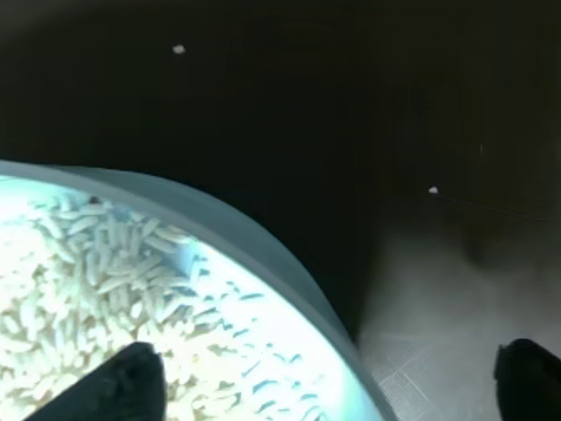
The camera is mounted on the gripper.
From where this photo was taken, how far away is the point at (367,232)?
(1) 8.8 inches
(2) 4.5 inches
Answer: 2
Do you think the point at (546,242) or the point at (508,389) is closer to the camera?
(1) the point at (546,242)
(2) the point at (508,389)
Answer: 2
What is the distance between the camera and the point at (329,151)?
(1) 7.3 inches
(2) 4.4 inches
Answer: 2
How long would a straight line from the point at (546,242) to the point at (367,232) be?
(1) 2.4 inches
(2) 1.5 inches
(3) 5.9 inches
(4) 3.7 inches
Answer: 2
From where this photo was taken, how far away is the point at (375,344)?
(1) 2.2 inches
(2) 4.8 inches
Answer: 2
